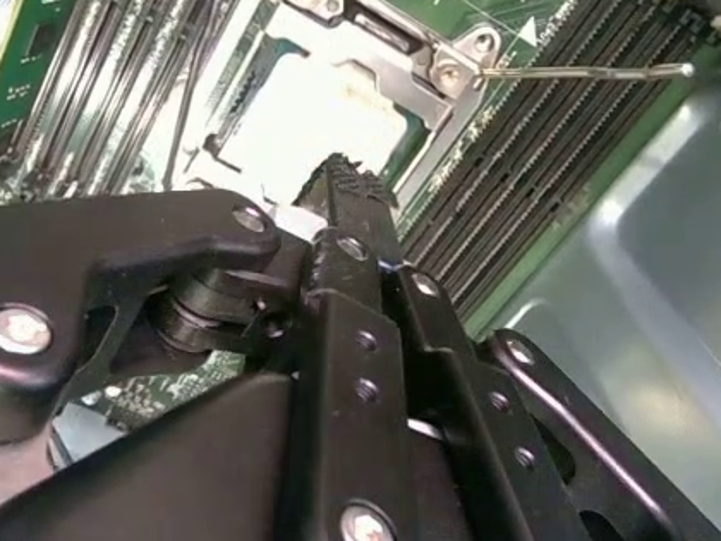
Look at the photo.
**Question:** From where the camera stands, is point 181,504 or point 452,115 closer?
**Answer:** point 181,504

**Question:** What's the camera's distance to point 496,438 in millimetres? Leave out the unit.
**Answer:** 89

**Question:** distance from camera to point 507,430 in millimetres? Leave out the unit.
**Answer:** 92

**Question:** Which is the far one, point 4,327 or point 512,155?
**Answer:** point 512,155

**Question:** Find the distance between point 421,78 and the camera. In millimetres, please. Leave out the unit.
**Answer:** 198

**Question:** Work out how far point 4,327 is from point 452,115. In millimetres, please. Leave out the unit.
**Answer:** 162

